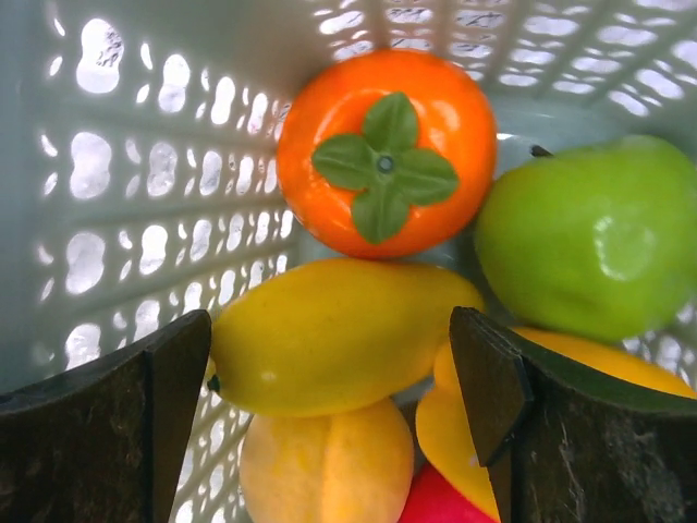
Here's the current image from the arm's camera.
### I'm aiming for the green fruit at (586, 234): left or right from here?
right

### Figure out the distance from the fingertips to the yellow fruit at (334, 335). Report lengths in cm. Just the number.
0.8

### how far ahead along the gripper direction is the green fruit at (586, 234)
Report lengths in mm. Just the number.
13

